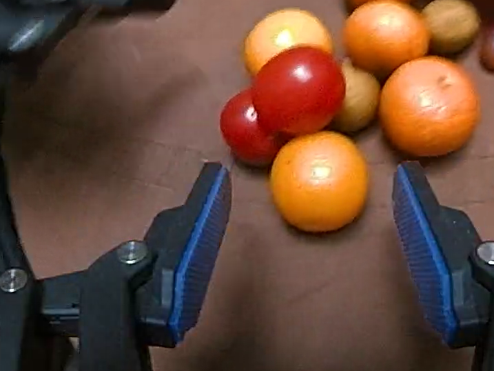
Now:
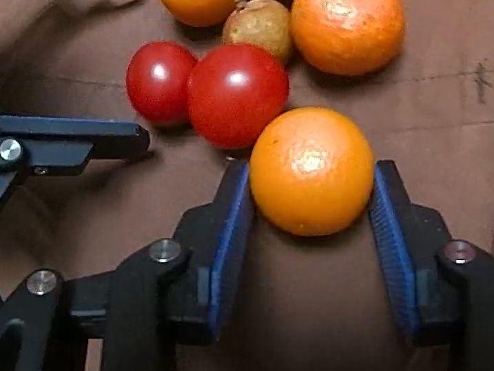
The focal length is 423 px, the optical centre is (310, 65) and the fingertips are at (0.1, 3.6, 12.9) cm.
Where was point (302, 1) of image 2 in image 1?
[392, 91]
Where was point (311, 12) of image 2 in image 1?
[402, 103]
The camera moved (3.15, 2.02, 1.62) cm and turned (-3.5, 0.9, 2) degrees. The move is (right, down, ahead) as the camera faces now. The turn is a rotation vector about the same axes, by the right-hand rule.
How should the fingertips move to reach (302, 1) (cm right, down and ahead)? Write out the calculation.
Match in image 1: (392, 91)
Lens distortion: small
Corrected for the turn = (392, 91) rotated by (3.5, -0.9, -2) degrees = (385, 62)
Shift in x = 385 − 302 = 83 px
Pixels from centre = 385 − 310 = 75 px
Depth = (focal length × move right − pixels from centre × move ahead) / shift = (423 × 3.15 − 75 × 1.62) / 83 = (1332.45 − 121.5) / 83 = 1210.95 / 83 = 14.6 cm
Right of the camera = (x − centre x) × depth / focal length = (302 − 310) × 14.6 / 423 = -0.3 cm
Down from the camera = (y − centre y) × depth / focal length = (1 − 65) × 14.6 / 423 = -2.2 cm
From the fingertips = (right, down, depth) − fingertips = (-0.3, -2.2, 14.6) − (0.1, 3.6, 12.9) = (-0.4, -5.8, 1.7) cm
If I closed now, would that point be between the fingertips? no
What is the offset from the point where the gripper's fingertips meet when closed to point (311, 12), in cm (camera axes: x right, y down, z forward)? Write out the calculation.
Match in image 1: (402, 103)
Lens distortion: small
Corrected for the turn = (402, 103) rotated by (3.5, -0.9, -2) degrees = (396, 74)
Shift in x = 396 − 311 = 85 px
Pixels from centre = 396 − 310 = 86 px
Depth = (focal length × move right − pixels from centre × move ahead) / shift = (423 × 3.15 − 86 × 1.62) / 85 = (1332.45 − 139.32) / 85 = 1193.13 / 85 = 14.0 cm
Right of the camera = (x − centre x) × depth / focal length = (311 − 310) × 14.0 / 423 = 0.0 cm
Down from the camera = (y − centre y) × depth / focal length = (12 − 65) × 14.0 / 423 = -1.8 cm
From the fingertips = (right, down, depth) − fingertips = (0.0, -1.8, 14.0) − (0.1, 3.6, 12.9) = (-0.1, -5.4, 1.1) cm
If I closed now, would that point be between the fingertips? no
